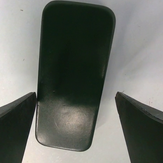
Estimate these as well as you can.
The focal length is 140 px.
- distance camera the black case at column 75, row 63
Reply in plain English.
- 14.1 centimeters or so.
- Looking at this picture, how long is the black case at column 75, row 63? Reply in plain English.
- Probably 16.3 centimeters.
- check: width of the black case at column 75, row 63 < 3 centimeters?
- no
